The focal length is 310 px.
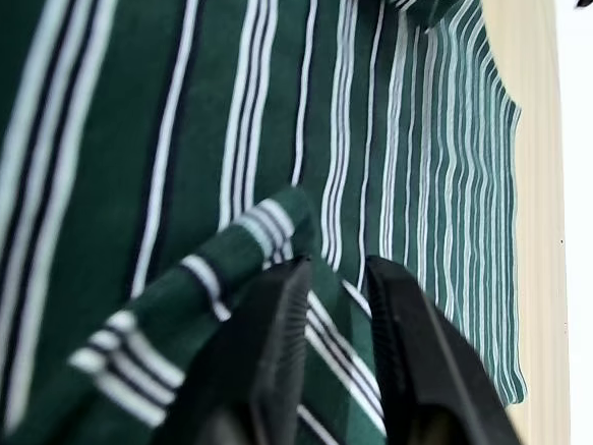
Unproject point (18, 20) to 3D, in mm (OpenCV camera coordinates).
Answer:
(-63, -45, 72)

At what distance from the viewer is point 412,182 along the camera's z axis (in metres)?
0.189

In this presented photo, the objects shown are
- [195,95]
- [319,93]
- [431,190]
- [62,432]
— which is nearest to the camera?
[62,432]

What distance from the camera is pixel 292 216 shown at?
107 millimetres

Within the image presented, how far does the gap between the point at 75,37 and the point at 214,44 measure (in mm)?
37

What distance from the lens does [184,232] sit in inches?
3.44

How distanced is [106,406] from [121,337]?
0.054 feet

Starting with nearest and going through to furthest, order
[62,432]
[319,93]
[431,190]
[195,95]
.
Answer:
[62,432] → [195,95] → [319,93] → [431,190]

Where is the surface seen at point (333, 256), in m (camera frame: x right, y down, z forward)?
(0.015, 0.014, 0.123)

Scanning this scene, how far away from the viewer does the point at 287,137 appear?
11.7cm

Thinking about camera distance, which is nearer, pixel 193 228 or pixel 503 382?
pixel 193 228

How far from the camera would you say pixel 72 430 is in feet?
0.227

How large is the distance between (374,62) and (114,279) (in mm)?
152

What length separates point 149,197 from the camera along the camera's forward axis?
0.277 ft

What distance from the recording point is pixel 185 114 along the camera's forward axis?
0.306 feet

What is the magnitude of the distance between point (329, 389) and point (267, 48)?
0.392ft

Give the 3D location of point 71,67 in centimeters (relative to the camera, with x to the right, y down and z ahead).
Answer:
(-5.5, -3.8, 7.9)

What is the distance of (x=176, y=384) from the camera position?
0.081 metres

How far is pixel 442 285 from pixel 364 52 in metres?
0.151

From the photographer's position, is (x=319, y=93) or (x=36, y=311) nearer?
(x=36, y=311)

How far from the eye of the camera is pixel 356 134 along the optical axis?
0.487 feet

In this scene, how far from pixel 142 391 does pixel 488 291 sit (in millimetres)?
275

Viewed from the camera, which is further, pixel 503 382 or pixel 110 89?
pixel 503 382
